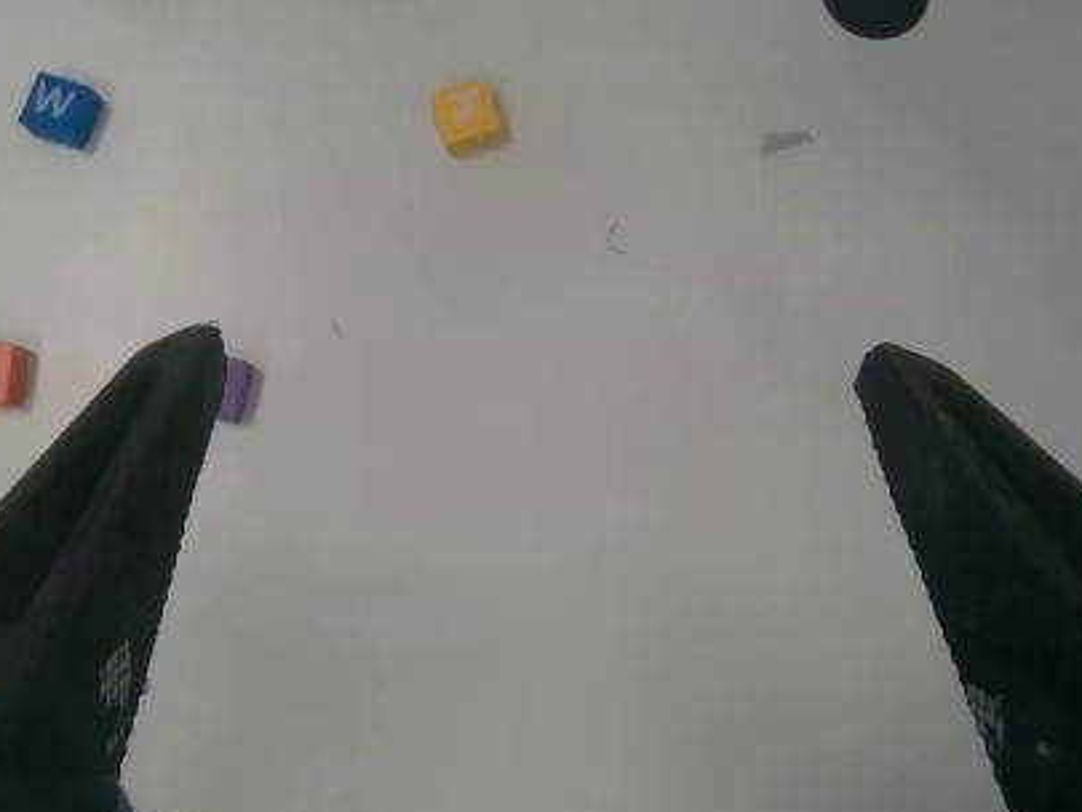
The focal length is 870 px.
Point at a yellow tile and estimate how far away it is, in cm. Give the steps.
Position in the image: (468, 116)
Opposite edges: (459, 83), (475, 147)
Apparent span = sqrt((475 - 459)^2 + (147 - 83)^2) = 66 px
Actual span: about 3.4 cm
Depth = focal length * actual span / apparent span = 870 * 3.4 / 66 = 44.8 cm
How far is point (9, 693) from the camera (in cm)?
6.9
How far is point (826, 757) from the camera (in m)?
0.408
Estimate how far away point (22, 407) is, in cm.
42.6
